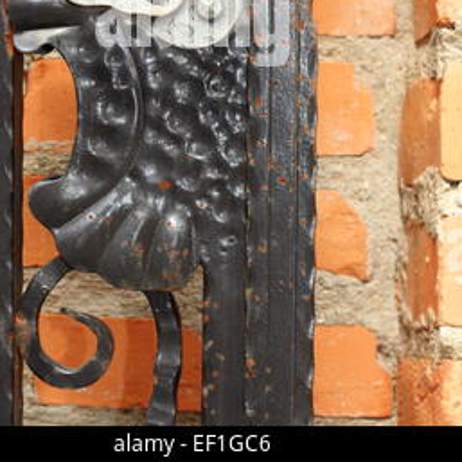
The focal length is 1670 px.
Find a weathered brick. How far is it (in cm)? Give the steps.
Location: (121, 367)
Edge pixels: (45, 349), (200, 374)
Size in pixels = sqrt((200 - 45)**2 + (374 - 349)**2) = 157 px
True size ~ 13.0 cm
Depth = focal length * true size / size in pixels = 1670 * 13.0 / 157 = 138.3 cm
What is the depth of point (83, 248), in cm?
117.2
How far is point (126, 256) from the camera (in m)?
1.17
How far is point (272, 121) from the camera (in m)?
1.17
